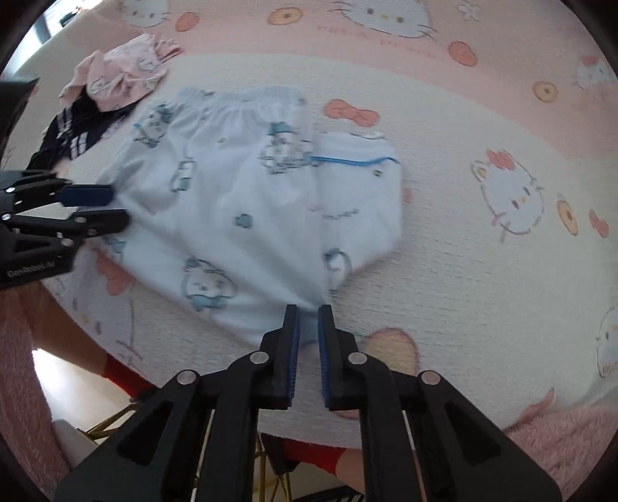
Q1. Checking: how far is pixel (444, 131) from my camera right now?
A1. About 0.169 metres.

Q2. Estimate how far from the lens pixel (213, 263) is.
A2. Maybe 0.119 metres.

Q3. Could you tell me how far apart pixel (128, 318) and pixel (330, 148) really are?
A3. They're about 0.183 metres apart.

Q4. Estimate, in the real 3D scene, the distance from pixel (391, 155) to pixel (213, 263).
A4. Somewhere around 0.135 metres.

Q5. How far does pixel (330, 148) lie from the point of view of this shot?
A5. Depth: 0.153 metres.

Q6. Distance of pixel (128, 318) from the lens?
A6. Close to 0.122 metres.

